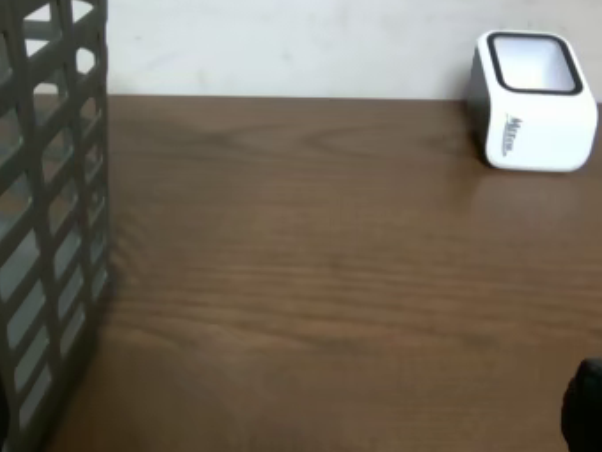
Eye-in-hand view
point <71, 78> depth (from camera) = 21.5 cm
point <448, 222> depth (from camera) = 42.2 cm
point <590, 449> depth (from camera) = 9.2 cm
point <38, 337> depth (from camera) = 22.7 cm
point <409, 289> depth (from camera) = 35.9 cm
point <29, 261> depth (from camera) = 20.6 cm
